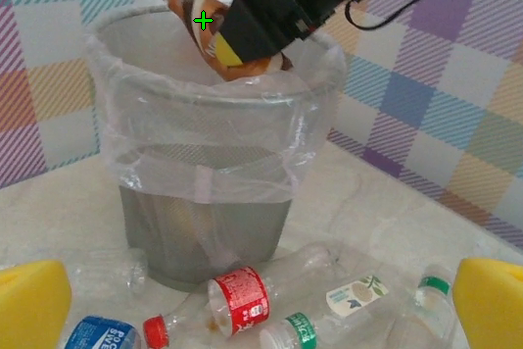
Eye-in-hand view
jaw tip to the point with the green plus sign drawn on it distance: 31.1 centimetres
